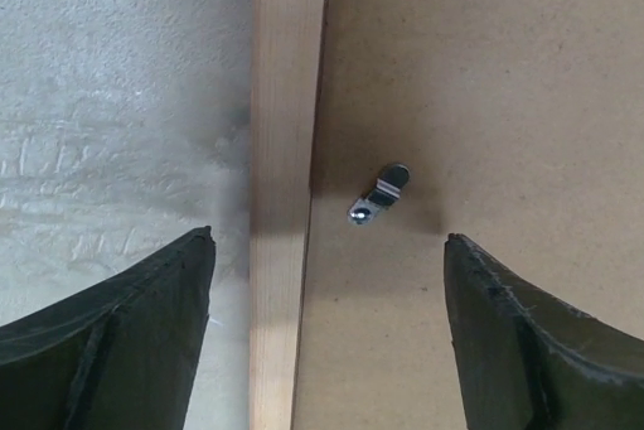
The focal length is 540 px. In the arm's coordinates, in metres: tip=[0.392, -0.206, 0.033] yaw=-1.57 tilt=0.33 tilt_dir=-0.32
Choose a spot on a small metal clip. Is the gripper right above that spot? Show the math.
Small metal clip: at (374, 203)
Going straight down, the gripper lands at: (326, 209)
Offset right in the image ≈ 0.014 m
Offset up in the image ≈ 0.003 m
Image right, in the arm's axes = (cos(yaw), sin(yaw)) = (cos(-1.57), sin(-1.57)) = (0.001, -1.000)
Image up, in the arm's axes = (-sin(yaw), cos(yaw)) = (1.000, 0.001)
Move = offset right × image right + offset up × image up = 0.014 × (0.001, -1.000) + 0.003 × (1.000, 0.001) = (0.003, -0.014) m
New position = tip + move = (0.392, -0.206) + (0.003, -0.014) = (0.395, -0.220) m
Distance to move = √(0.003² + (-0.014)²) = 0.014 m
Lined up (within 0.02 m)? 0.014 < 0.02, so yes
